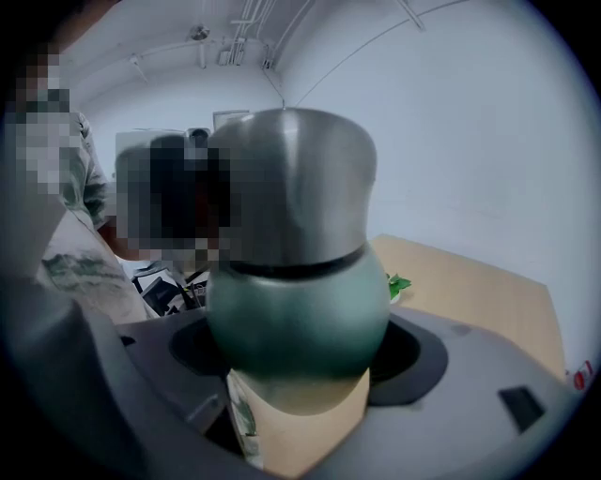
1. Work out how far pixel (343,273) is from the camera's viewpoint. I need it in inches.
Somewhere near 3.7 inches.
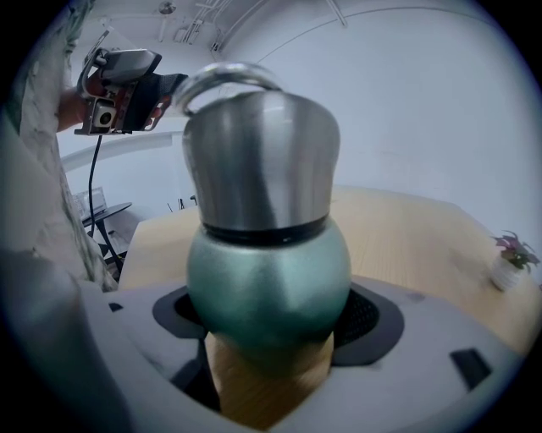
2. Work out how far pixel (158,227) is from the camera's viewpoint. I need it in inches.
Somewhere near 11.3 inches.
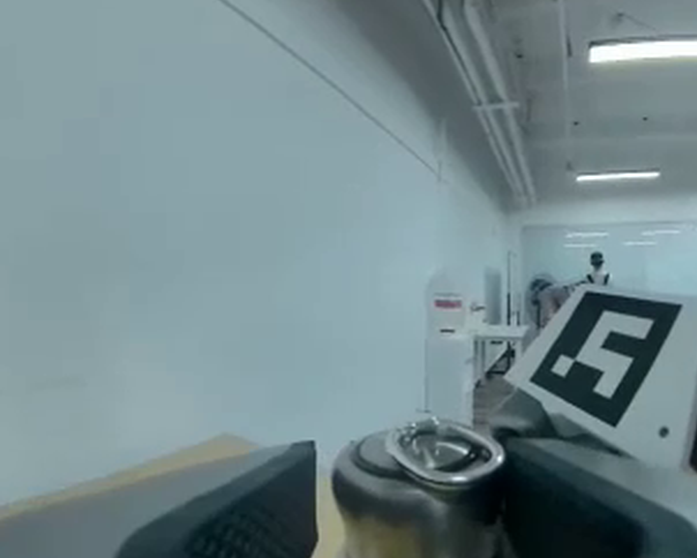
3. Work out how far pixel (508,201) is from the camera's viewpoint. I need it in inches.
Somewhere near 213.1 inches.
